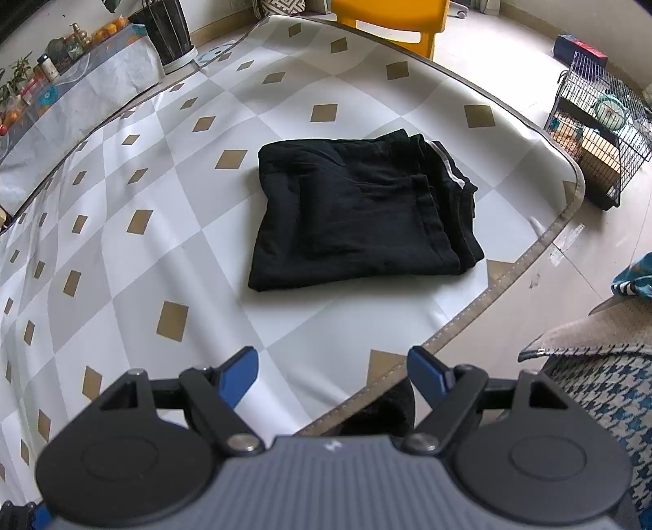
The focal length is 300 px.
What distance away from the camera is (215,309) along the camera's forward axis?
323 mm

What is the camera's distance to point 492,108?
358 millimetres

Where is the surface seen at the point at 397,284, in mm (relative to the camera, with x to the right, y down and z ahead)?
(67, 3, 315)

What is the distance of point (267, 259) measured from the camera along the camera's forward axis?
0.321m

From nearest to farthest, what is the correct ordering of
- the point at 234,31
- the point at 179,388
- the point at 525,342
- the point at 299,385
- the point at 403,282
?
the point at 179,388
the point at 299,385
the point at 403,282
the point at 525,342
the point at 234,31

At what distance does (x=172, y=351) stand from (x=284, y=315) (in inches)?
5.62

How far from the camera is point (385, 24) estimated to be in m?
0.483

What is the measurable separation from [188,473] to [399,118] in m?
0.491

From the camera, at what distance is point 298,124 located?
17.62 inches

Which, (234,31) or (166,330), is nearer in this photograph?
(166,330)

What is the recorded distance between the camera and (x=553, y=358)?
383mm

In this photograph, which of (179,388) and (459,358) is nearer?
(179,388)

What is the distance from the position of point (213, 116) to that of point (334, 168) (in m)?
0.340

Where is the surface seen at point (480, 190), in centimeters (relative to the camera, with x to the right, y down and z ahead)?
(19.2, -12.0, 35.1)

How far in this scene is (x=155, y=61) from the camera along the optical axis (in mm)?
1063

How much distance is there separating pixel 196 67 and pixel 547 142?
1.604 meters

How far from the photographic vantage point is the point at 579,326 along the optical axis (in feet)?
1.060

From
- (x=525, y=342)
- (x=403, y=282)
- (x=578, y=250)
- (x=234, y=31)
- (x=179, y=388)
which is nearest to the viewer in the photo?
(x=179, y=388)

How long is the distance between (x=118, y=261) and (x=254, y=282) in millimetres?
245

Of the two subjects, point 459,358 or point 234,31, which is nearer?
point 459,358

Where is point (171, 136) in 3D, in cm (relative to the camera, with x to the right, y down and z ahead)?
(-34.8, -31.4, 53.5)

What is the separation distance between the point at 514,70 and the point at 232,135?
1331 millimetres

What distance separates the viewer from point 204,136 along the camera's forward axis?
1.593 feet
